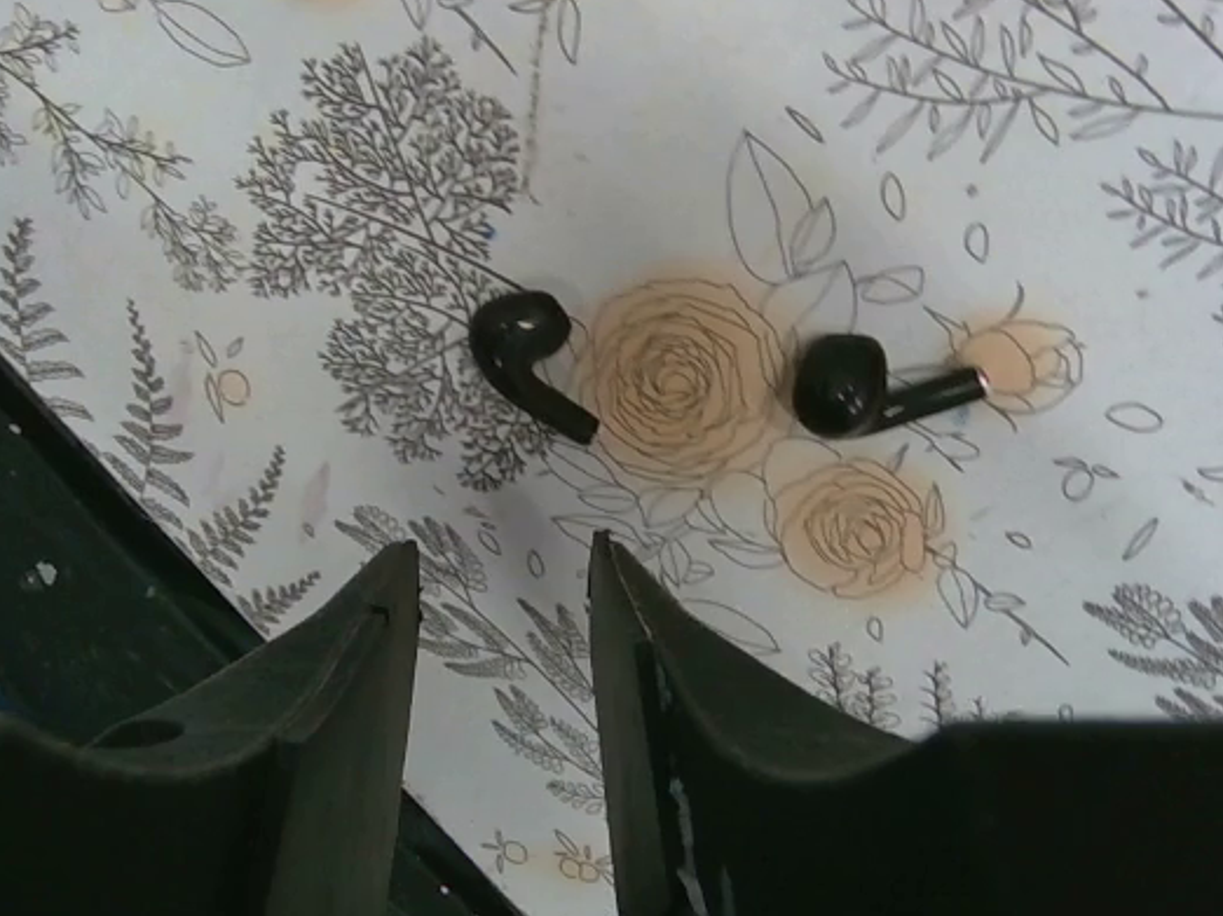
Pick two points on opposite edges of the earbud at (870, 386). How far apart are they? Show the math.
Actual span ≈ 3.1 cm
Edge pixels: (795, 386), (985, 386)
Span in pixels = 985 - 795 = 190 px
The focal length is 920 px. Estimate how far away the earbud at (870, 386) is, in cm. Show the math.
Distance from the camera = focal length * actual span / span in pixels = 920 * 3.1 / 190 = 15.0 cm
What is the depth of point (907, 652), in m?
0.172
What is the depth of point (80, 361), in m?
0.197
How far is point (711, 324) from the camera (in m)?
0.164
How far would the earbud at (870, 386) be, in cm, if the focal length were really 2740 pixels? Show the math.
Distance from the camera = focal length * actual span / span in pixels = 2740 * 3.1 / 190 = 44.7 cm
